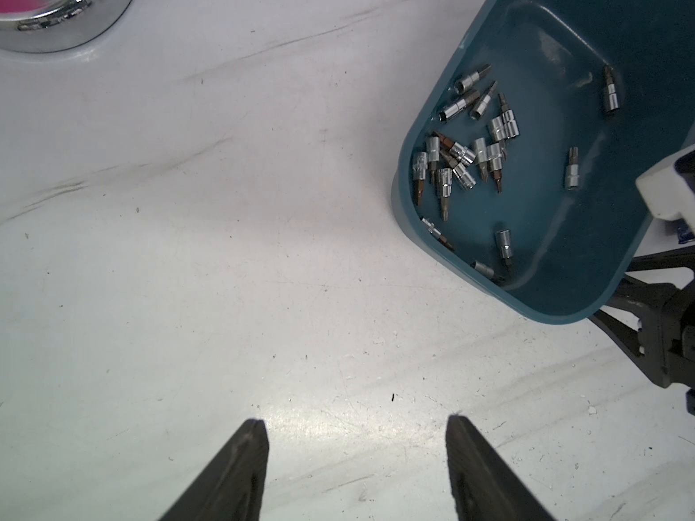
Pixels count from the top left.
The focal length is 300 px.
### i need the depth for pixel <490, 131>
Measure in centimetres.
Close to 25.0 centimetres.

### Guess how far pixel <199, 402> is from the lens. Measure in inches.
I'd say 8.6 inches.

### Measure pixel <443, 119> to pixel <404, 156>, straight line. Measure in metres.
~0.094 metres

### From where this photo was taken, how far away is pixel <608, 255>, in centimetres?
The camera is 20.7 centimetres from pixel <608, 255>.

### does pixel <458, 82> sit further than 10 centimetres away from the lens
yes

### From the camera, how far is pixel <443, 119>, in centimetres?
It's 24.1 centimetres away.

